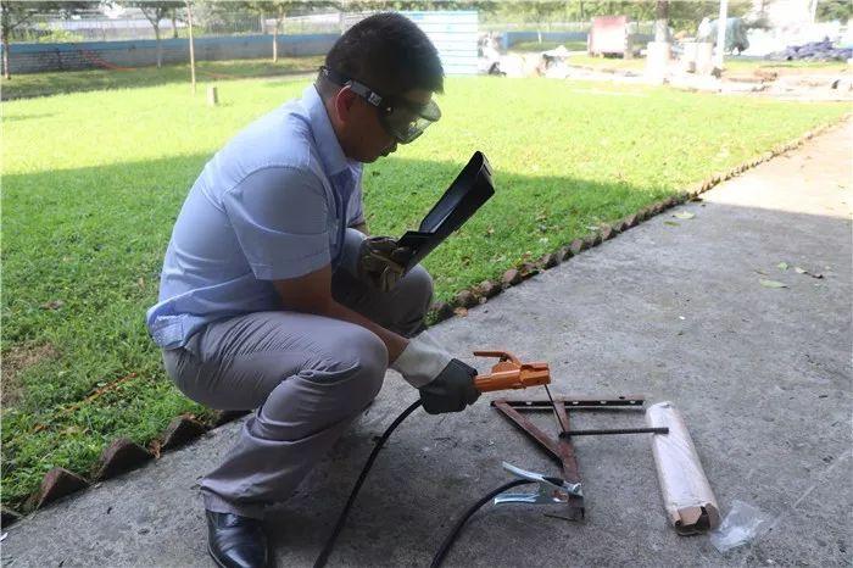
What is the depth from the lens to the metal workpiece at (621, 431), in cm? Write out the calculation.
Opposite edges: (559, 434), (668, 430)
Actual size parallel to the image plane ≈ 37.3 cm
Apparent size = √((668 − 559)² + (434 − 430)²) = 109 px
Focal length ≈ 700 px
Distance from the camera = focal length × actual size / apparent size = 700 × 37.3 / 109 = 239.5 cm
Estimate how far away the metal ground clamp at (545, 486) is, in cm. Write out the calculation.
Opposite edges: (503, 468), (582, 488)
Actual size parallel to the image plane ≈ 23.4 cm
Apparent size = √((582 − 503)² + (488 − 468)²) = 81 px
Distance from the camera = focal length × actual size / apparent size = 700 × 23.4 / 81 = 202.2 cm
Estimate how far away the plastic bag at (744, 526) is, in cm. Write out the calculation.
Opposite edges: (752, 505), (721, 552)
Actual size parallel to the image plane ≈ 16.1 cm
Apparent size = √((752 − 721)² + (552 − 505)²) = 56 px
Distance from the camera = focal length × actual size / apparent size = 700 × 16.1 / 56 = 201.3 cm
